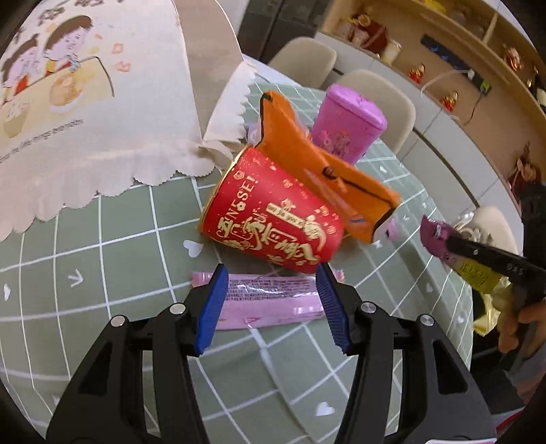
Question: In top-left-origin pixel coordinates, would checking whether the y of the red paper cup is below the y of the lilac wrapper numerically return true?
Answer: yes

Question: Suppose the orange snack bag at x=362, y=202 and a cup placed at the exact middle of the image trade positions. Which way does the orange snack bag at x=362, y=202 travel, left or right?
Answer: left

Question: Does the right half of the photo contain more or less of the orange snack bag at x=362, y=202 than the left half?
Answer: more

